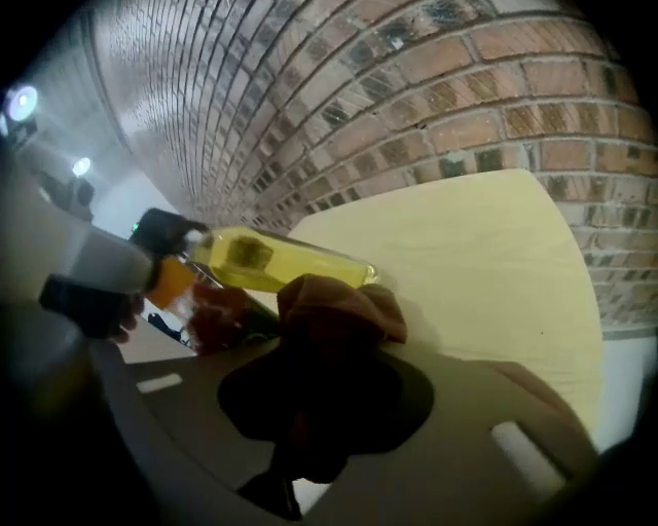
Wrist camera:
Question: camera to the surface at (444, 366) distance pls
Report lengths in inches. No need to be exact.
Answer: 3in.

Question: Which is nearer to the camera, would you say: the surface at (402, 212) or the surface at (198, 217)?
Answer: The surface at (402, 212).

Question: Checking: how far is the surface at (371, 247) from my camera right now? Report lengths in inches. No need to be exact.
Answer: 9in.

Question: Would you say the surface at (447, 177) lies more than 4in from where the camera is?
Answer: Yes.

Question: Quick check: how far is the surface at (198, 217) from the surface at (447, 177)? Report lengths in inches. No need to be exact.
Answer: 107in.

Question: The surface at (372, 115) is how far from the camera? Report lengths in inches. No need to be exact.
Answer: 8in.

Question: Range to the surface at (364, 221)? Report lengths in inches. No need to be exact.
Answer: 11in.

